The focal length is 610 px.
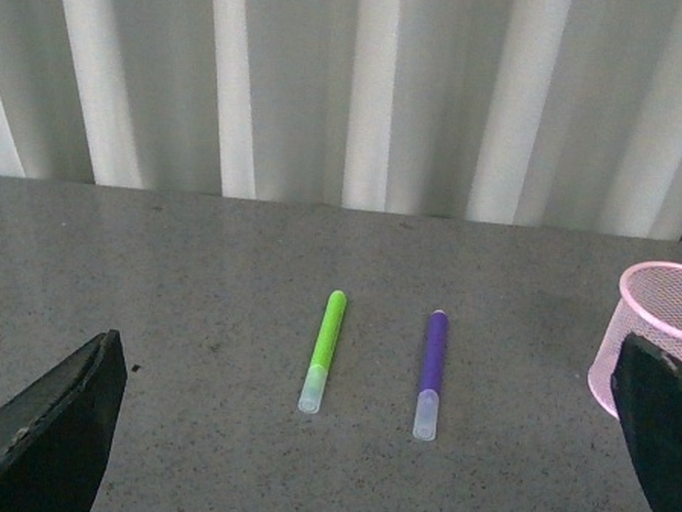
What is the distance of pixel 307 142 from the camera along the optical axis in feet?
2.29

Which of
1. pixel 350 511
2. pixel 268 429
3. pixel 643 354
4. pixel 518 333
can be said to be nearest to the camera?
pixel 643 354

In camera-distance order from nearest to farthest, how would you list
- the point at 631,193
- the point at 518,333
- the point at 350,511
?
the point at 350,511 < the point at 518,333 < the point at 631,193

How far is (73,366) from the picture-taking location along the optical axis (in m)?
0.09

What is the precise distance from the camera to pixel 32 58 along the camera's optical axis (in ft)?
2.18

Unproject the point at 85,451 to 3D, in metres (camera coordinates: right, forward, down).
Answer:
(-0.036, 0.085, 0.028)

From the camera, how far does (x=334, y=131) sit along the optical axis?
67.9 cm

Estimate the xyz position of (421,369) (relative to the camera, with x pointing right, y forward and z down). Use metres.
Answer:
(0.064, 0.495, 0.091)

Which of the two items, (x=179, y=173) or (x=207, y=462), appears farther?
(x=179, y=173)

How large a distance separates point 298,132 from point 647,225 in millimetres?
403

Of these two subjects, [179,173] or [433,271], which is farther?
[179,173]

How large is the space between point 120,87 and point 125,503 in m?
0.44

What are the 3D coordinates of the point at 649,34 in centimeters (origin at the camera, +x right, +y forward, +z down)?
(30.3, 60.1, -21.9)

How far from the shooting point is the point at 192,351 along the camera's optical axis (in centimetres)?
48.7

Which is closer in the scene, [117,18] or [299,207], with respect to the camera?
[117,18]

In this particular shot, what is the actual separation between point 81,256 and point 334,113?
0.31 metres

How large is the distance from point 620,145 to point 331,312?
1.267 feet

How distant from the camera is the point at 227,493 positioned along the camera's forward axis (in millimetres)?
384

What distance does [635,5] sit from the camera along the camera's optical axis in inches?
23.10

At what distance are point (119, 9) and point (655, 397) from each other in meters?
0.63

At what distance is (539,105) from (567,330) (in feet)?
0.74

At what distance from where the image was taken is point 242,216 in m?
0.68

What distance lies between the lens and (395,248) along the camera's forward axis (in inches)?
25.30
